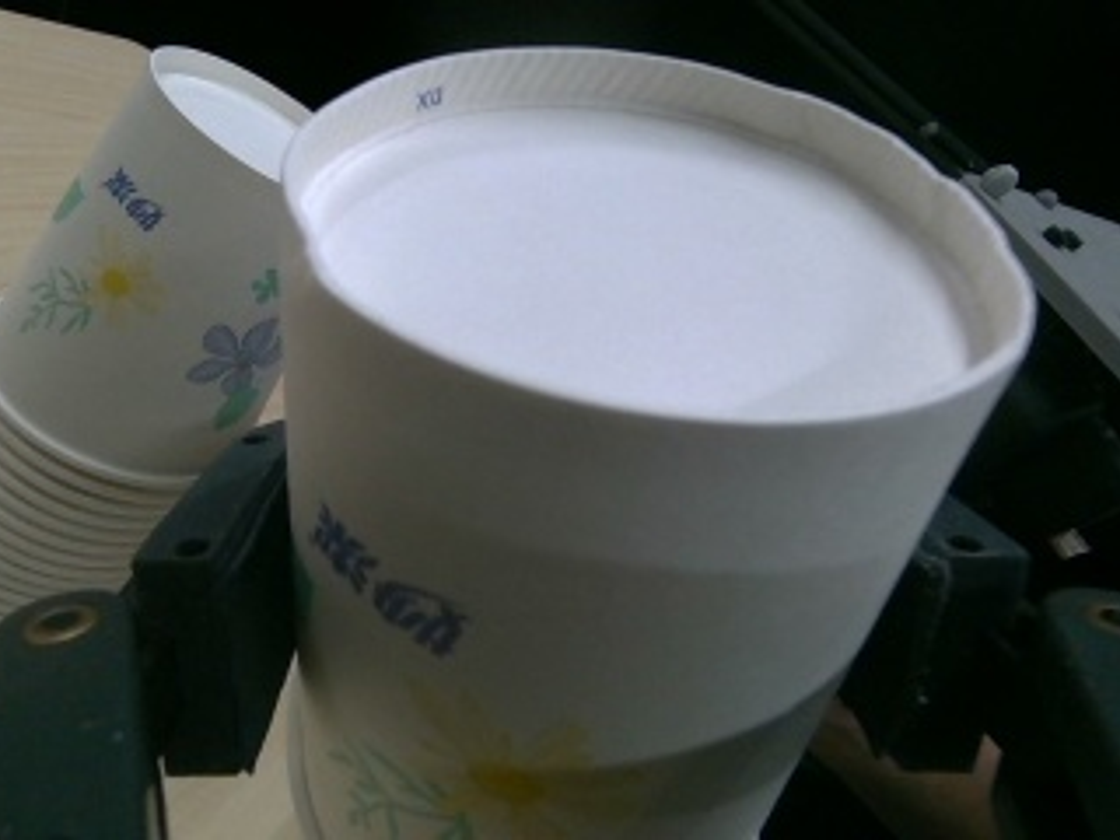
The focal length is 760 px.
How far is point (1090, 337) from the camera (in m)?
0.13
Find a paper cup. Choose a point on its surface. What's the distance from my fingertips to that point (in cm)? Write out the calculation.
Where the fingertips would meet: pixel (534, 470), depth ≈ 11.4 cm
Paper cup: pixel (656, 306), depth ≈ 6.0 cm
Ahead = object depth - fingertip depth = 6.0 - 11.4 = -5.4 cm
Right of the fingertips ≈ 0.5 cm
Down from the fingertips ≈ -1.6 cm
Distance = sqrt(ahead^2 + right^2 + down^2) = sqrt((-5.4)^2 + 0.5^2 + (-1.6)^2) = 5.7 cm
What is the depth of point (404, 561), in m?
0.06
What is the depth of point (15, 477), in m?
0.18
